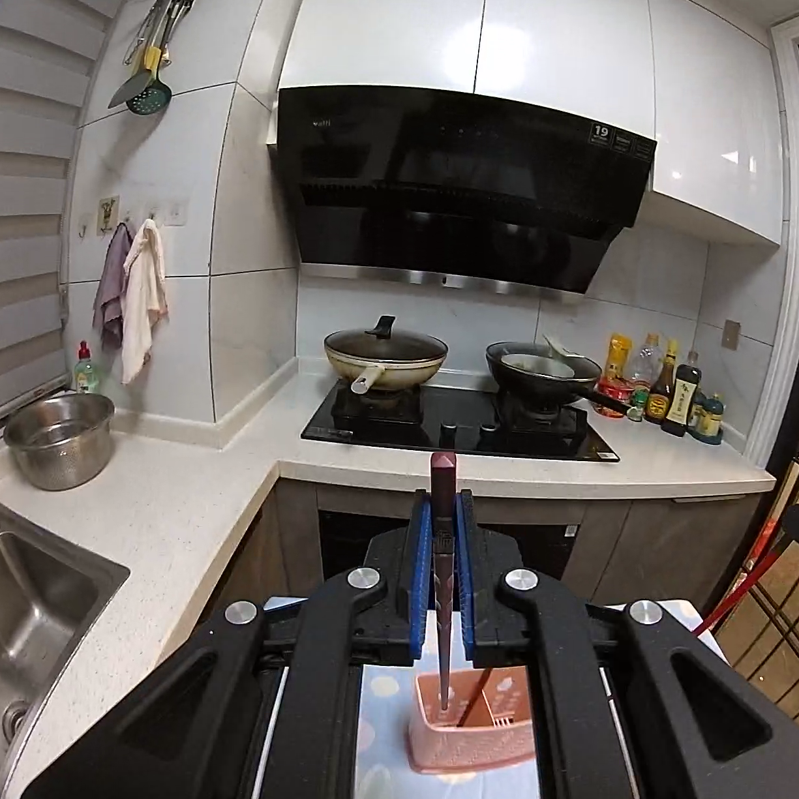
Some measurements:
For my depth test, please say which of the black hob and the pink perforated holder is the farther object. The black hob
What does the metal pot seen at (381, 359) measure across? 6.9 in
Tell me the distance from the viewpoint to the metal pot seen at (381, 359). 36.4 in
Taking depth into account, what's the distance between the metal pot seen at (381, 359) and the pink perforated holder seen at (494, 738)? 31.4 in
